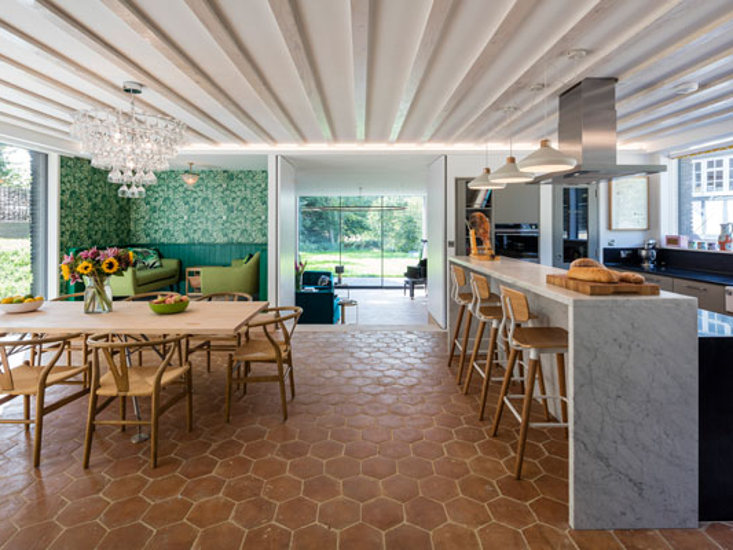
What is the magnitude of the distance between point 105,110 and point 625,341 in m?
4.18

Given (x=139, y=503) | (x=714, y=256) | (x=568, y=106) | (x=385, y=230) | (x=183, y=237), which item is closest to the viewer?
(x=139, y=503)

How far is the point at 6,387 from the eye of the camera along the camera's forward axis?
7.74 feet

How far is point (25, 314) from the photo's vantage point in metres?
2.98

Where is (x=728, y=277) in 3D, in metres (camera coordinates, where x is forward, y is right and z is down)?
(4.45, 3.95, 0.02)

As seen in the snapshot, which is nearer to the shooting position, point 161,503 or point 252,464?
point 161,503

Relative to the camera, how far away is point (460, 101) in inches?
155

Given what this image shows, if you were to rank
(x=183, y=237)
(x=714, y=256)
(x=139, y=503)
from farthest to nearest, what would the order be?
(x=183, y=237) > (x=714, y=256) > (x=139, y=503)

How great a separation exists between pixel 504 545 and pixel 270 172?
17.5 ft

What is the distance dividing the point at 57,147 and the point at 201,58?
4.09 meters

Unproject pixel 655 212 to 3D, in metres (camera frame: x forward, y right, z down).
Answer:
(5.75, 4.09, -0.89)

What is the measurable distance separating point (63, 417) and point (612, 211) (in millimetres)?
6813

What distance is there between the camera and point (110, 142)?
11.7 ft

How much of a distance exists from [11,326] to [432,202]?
215 inches

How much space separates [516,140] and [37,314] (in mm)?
5693

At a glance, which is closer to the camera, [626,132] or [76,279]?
[76,279]

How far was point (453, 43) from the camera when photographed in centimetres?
285

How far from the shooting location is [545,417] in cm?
300

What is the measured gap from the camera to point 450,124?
15.7 feet

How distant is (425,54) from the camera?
113 inches

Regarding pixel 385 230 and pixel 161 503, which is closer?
pixel 161 503

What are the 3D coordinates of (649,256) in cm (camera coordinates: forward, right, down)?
(550, 384, -25)

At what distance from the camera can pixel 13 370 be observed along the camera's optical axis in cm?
268
